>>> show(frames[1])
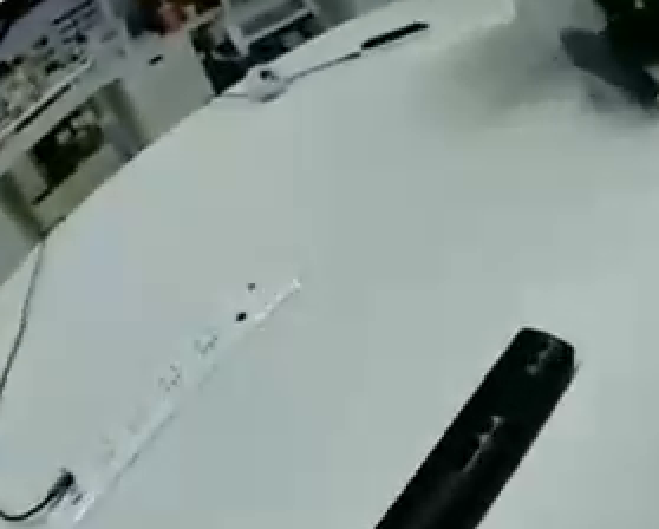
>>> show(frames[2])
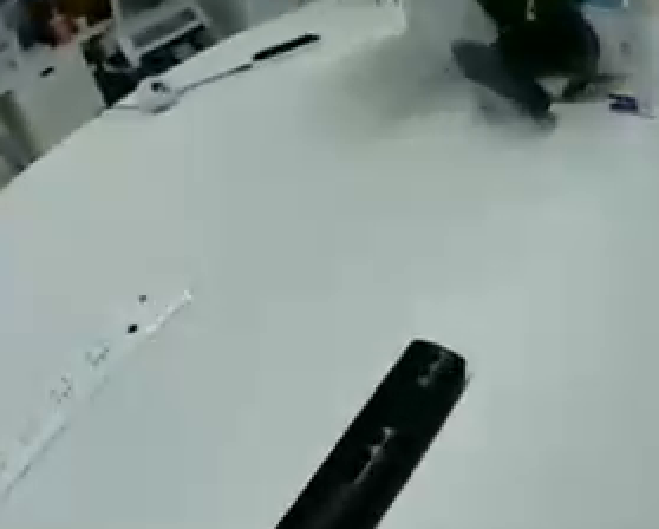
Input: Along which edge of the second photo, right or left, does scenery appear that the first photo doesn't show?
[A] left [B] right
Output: [B]
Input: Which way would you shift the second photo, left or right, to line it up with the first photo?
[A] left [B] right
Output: [B]
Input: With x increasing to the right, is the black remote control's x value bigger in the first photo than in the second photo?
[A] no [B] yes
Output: [B]
